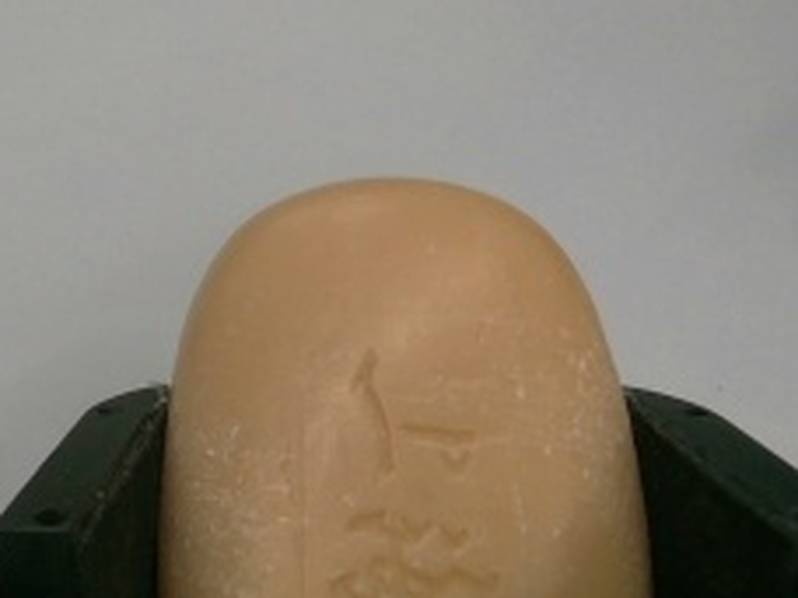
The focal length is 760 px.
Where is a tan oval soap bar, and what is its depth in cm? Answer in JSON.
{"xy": [407, 582], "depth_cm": 7.1}
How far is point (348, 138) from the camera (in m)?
0.28
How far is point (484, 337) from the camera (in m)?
0.08
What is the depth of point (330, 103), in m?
0.28
